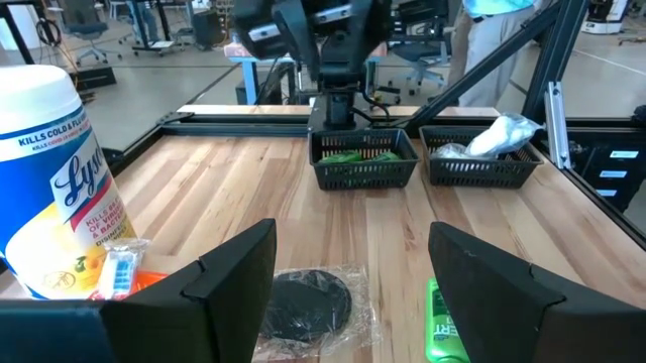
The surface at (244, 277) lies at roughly 75 millimetres from the camera.
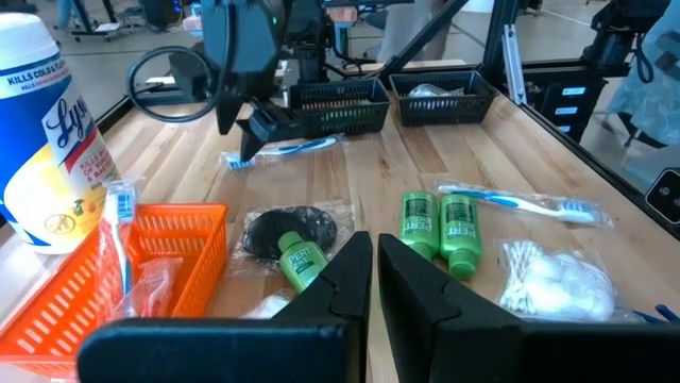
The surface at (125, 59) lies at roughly 3939 millimetres from the camera.
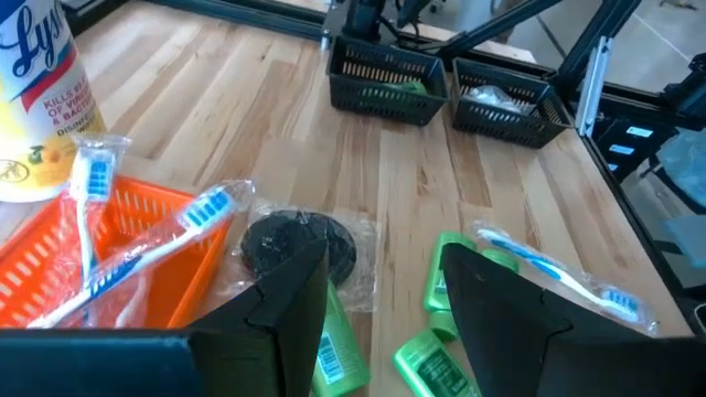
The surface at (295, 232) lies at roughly 308 millimetres from the camera.
